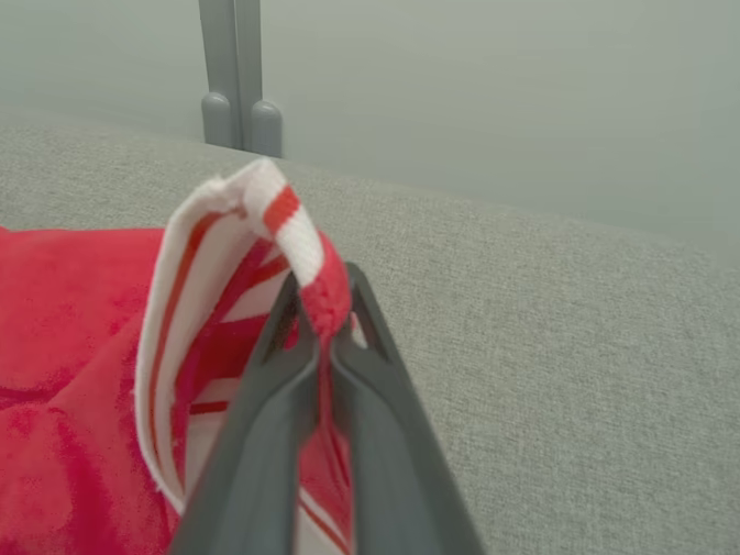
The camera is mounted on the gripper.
Give me the depth of point (x=400, y=117).
(A) 96 inches (B) 24 inches (C) 12 inches (D) 48 inches
-> (B)
Give the 3D distance separating point (x=651, y=465) and point (x=400, y=117).
(A) 26 inches (B) 18 inches (C) 53 inches (D) 37 inches
-> (B)
How far does point (x=562, y=386) lie from the point of view of this shot?
(A) 48 inches (B) 103 inches (C) 22 inches (D) 10 inches
-> (D)
What's the distance between point (x=299, y=17) and point (x=615, y=281)?
(A) 26 inches (B) 11 inches (C) 7 inches (D) 17 inches
-> (D)
